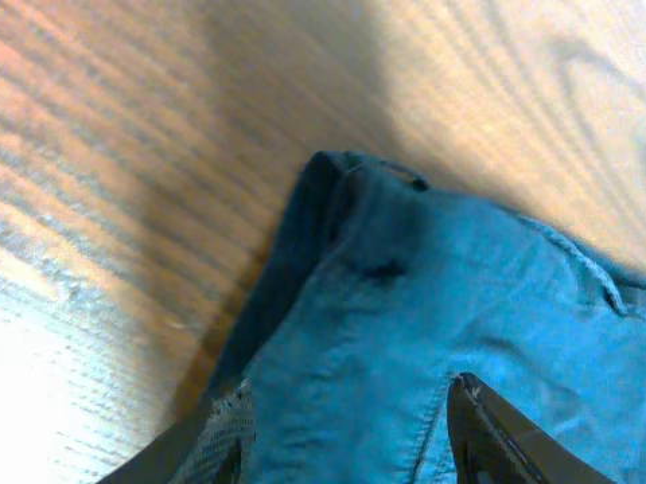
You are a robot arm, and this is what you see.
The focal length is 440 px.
Question: Find the distance between the surface at <3, 332> and the camera. I need it in meters.
Answer: about 0.147 metres

Question: checking depth order, the surface at <63, 438> or the surface at <458, 233> nearer the camera?
Answer: the surface at <63, 438>

Question: The surface at <405, 324> or the surface at <133, 62>: which one is farther away from the camera?
Answer: the surface at <405, 324>

Question: need distance the surface at <63, 438> to the surface at <3, 332>
I need it in meters.
Answer: about 0.041 metres

Question: How far apart, point to point, are the surface at <405, 324> and the surface at <327, 24> in meters?
Answer: about 0.139 metres

Question: What is the true 3D distance from the surface at <133, 62> to the surface at <315, 144> in meters?
Answer: about 0.075 metres

Question: depth of the surface at <327, 24>
I need it in meters.
Answer: about 0.195 metres

Question: Estimate how far from the lens the surface at <315, 144> is. I need it in meters.
Answer: about 0.192 metres

